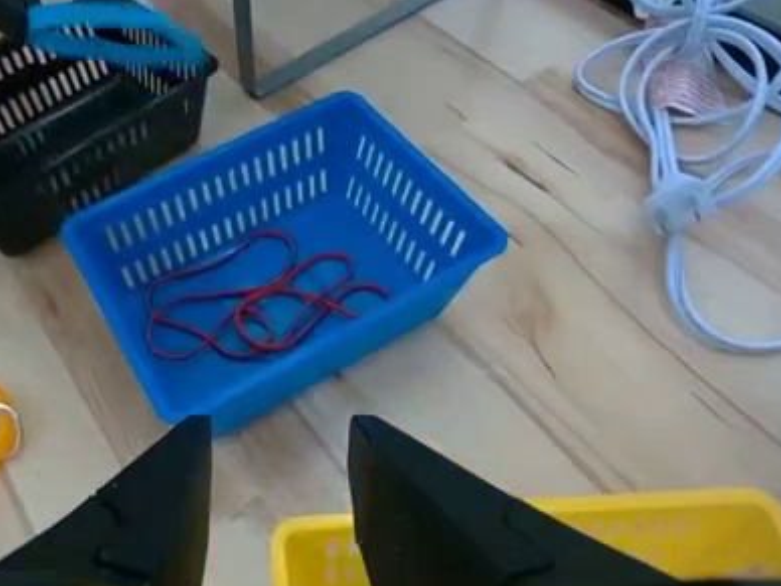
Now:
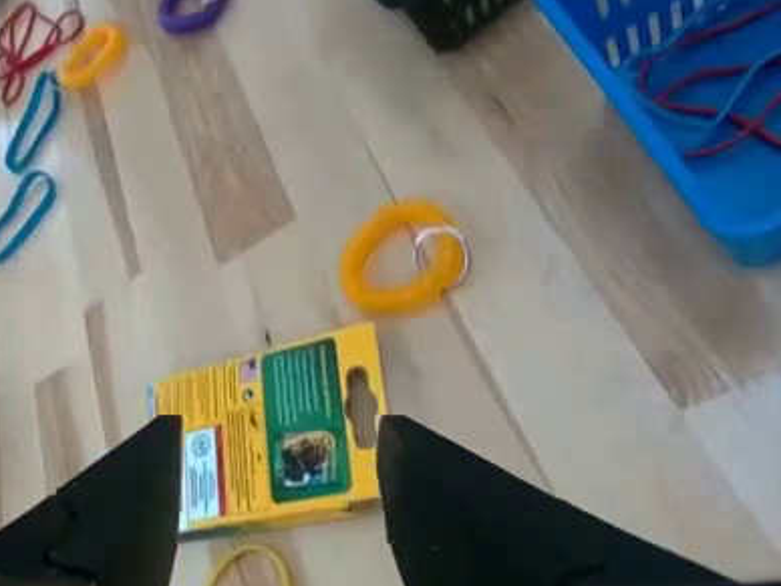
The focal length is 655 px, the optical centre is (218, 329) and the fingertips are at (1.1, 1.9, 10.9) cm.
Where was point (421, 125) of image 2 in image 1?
out of view
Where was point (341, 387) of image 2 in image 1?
out of view
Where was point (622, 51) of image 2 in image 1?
[134, 277]
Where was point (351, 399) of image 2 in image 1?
out of view
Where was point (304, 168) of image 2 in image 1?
out of view
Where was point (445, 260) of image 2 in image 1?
[2, 435]
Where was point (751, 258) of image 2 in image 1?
[212, 433]
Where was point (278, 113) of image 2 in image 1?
out of view
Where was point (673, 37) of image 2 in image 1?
[165, 272]
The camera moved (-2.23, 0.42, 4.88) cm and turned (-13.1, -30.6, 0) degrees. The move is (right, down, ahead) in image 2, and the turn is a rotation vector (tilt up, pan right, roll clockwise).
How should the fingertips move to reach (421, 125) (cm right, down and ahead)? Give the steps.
Match in image 1: out of view, so can't triangulate
Depth ≈ 28.8 cm
Right of the camera = (x - centre x) × depth / focal length = (421 - 218) × 28.8 / 655 = 8.9 cm
Down from the camera = (y - centre y) × depth / focal length = (125 - 329) × 28.8 / 655 = -9.0 cm
From the fingertips = (right, down, depth) - fingertips = (8.9, -9.0, 28.8) - (1.1, 1.9, 10.9) = (7.8, -10.9, 17.9) cm
Would closing now pinch that exact spot? no
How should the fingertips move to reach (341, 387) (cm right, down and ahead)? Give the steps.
Match in image 1: out of view, so can't triangulate
Depth ≈ 25.3 cm
Right of the camera = (x - centre x) × depth / focal length = (341 - 218) × 25.3 / 655 = 4.8 cm
Down from the camera = (y - centre y) × depth / focal length = (387 - 329) × 25.3 / 655 = 2.2 cm
From the fingertips = (right, down, depth) - fingertips = (4.8, 2.2, 25.3) - (1.1, 1.9, 10.9) = (3.7, 0.3, 14.4) cm
Would closing now pinch that exact spot? no
